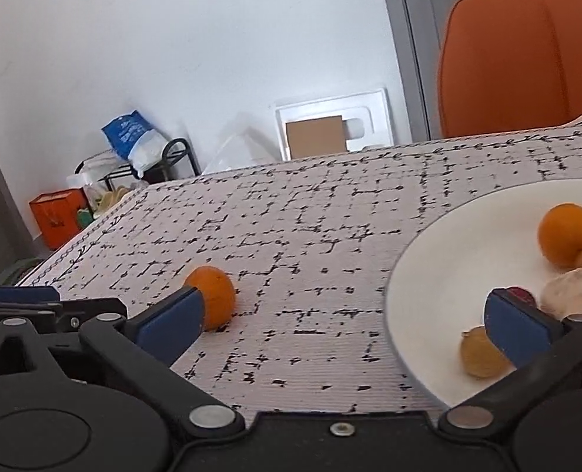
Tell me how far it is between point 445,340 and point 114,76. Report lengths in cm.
214cm.

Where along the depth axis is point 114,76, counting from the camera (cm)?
194cm.

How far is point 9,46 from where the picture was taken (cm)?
202cm.

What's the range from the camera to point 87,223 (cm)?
221cm.

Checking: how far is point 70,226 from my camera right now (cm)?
233cm.

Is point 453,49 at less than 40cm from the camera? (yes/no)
No.

